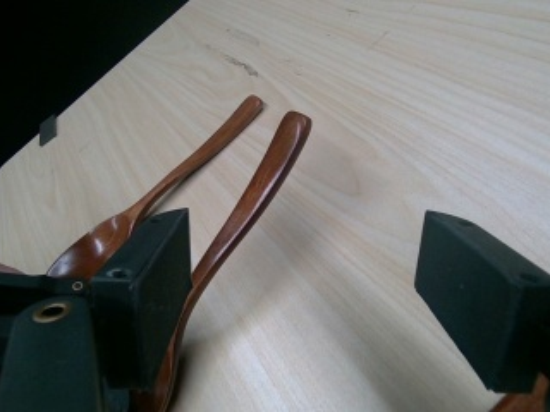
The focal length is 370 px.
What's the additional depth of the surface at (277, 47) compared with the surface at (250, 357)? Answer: about 0.122 m
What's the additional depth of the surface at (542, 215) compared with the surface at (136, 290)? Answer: about 0.082 m
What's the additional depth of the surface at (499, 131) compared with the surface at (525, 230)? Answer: about 0.027 m
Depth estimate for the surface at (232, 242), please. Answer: about 0.172 m
